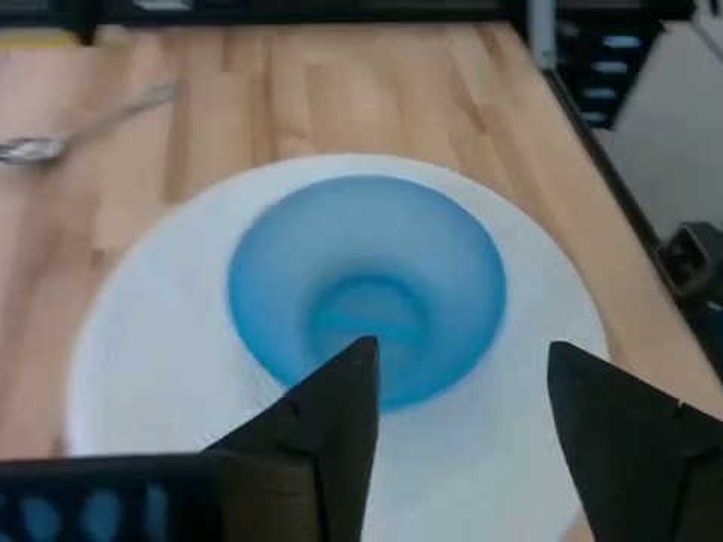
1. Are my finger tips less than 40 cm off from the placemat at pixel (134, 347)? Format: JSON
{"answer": true}
